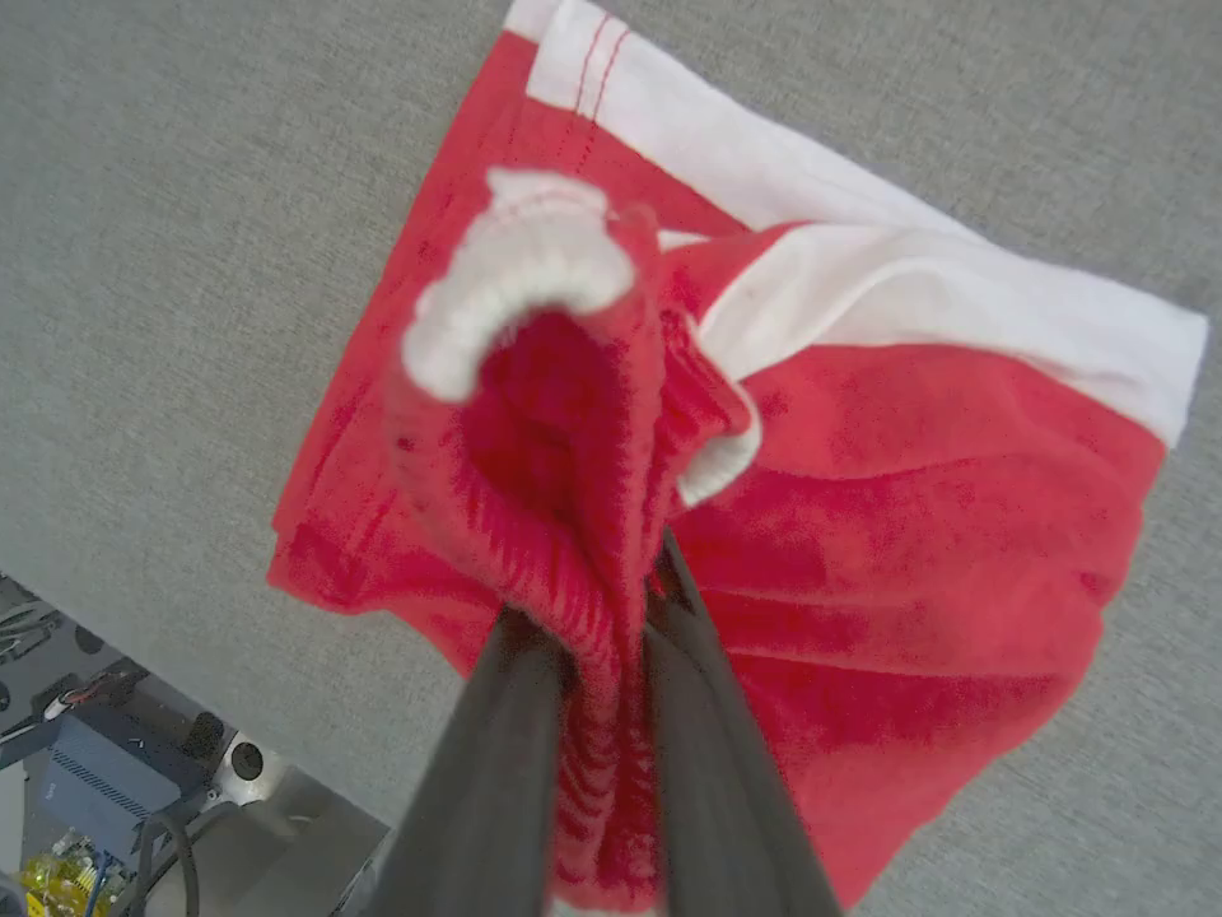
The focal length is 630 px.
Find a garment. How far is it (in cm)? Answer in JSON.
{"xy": [887, 339], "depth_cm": 13.5}
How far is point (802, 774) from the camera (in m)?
0.139
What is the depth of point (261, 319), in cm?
17.0
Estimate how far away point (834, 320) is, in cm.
13.3
